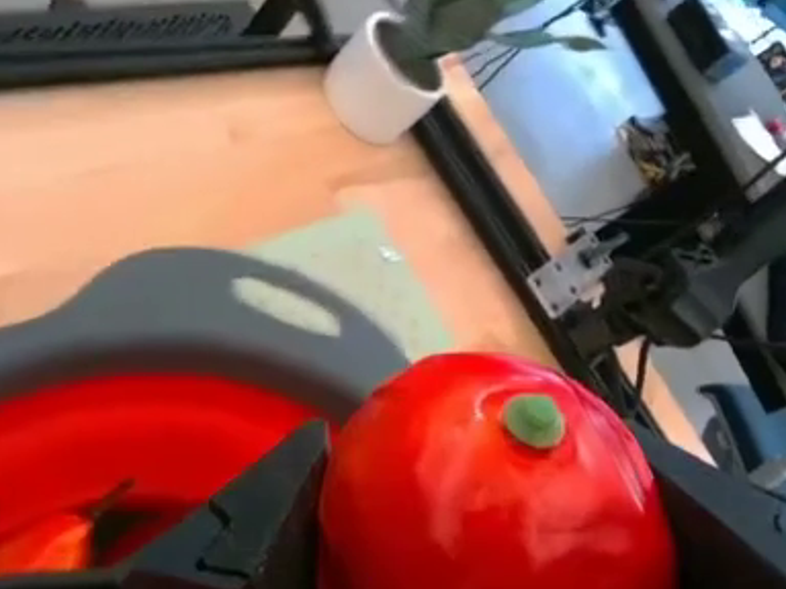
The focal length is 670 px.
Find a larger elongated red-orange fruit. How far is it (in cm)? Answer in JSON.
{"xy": [498, 508], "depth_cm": 7.4}
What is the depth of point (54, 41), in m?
0.43
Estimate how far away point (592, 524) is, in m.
0.07
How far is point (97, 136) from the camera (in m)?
0.44
